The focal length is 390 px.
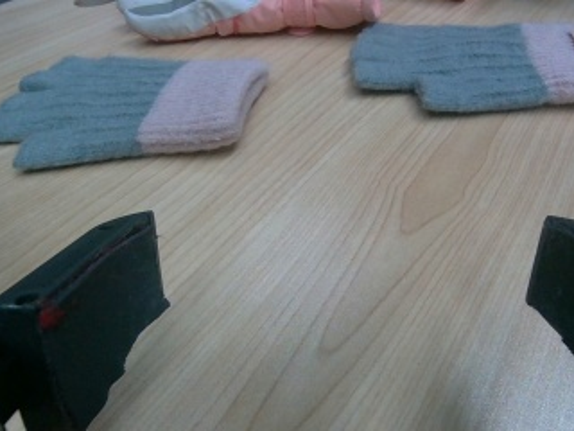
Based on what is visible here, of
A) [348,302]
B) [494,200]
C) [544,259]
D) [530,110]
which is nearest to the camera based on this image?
[544,259]

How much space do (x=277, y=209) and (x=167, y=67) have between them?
5.24 inches

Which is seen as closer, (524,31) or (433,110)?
(433,110)

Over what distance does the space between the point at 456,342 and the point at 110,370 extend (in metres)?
0.100

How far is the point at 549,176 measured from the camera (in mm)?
169

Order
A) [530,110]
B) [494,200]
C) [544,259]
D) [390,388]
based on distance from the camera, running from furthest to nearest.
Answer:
[530,110]
[494,200]
[390,388]
[544,259]

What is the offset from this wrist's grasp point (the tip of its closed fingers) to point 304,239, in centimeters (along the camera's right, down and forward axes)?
(-0.9, 0.3, 4.4)

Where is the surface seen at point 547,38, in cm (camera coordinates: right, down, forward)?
(15.8, -10.7, 22.5)

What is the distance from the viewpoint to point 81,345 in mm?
67

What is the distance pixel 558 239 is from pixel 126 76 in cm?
24.1

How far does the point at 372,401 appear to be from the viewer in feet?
0.367

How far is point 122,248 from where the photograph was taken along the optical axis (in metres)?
0.078

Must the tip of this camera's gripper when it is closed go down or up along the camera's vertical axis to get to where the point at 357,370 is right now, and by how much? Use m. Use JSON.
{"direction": "down", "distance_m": 0.041}

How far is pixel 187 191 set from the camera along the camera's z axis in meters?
0.182

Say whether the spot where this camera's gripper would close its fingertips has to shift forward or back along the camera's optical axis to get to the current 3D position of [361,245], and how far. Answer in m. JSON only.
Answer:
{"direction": "forward", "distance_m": 0.040}

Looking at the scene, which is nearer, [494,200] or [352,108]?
[494,200]

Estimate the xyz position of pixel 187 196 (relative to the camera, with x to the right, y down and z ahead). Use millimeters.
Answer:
(-45, -9, 180)

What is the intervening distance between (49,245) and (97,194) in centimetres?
3.1

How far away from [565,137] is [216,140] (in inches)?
6.92

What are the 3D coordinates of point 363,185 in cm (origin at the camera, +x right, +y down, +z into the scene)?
(3.5, -1.3, 17.5)

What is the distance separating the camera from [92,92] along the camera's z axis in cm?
23.4

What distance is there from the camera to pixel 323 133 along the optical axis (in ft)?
0.670

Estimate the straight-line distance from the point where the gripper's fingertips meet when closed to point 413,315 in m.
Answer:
0.042

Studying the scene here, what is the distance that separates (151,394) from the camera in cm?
12.0

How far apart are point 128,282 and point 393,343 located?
84 millimetres

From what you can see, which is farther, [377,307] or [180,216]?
[180,216]

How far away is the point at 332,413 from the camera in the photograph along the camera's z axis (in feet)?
0.363
